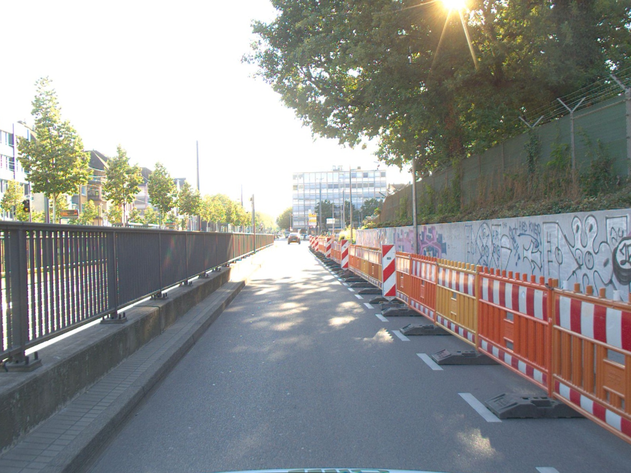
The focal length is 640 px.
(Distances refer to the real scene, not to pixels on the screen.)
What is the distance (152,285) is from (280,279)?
41.0ft

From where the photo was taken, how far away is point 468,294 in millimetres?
8319

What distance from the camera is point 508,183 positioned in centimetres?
1929

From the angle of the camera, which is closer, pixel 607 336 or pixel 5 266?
pixel 5 266

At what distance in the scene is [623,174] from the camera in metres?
12.7

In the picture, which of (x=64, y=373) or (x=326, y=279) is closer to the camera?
(x=64, y=373)

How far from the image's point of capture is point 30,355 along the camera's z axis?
4.82 m

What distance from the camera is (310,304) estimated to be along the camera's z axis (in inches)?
544

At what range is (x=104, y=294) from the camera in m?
6.60

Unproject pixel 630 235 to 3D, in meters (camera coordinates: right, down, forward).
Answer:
(4.55, -0.01, 9.29)

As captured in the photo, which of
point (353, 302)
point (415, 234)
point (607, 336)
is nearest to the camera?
point (607, 336)

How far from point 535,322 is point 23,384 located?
4.46 metres

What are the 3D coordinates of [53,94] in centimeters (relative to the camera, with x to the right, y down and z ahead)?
(-961, -499, 2319)

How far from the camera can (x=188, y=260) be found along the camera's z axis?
1205 cm

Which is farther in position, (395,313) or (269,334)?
(395,313)

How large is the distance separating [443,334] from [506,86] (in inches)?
543

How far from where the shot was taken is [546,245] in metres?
12.4

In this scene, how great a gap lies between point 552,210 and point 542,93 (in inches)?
279

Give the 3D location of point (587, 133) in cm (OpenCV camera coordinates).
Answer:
(598, -217, 1409)

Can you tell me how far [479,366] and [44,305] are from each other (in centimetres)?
478

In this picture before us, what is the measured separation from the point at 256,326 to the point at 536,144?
1019cm

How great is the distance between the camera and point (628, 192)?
38.6 feet

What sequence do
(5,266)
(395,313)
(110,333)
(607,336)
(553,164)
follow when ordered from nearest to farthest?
(5,266) < (607,336) < (110,333) < (395,313) < (553,164)
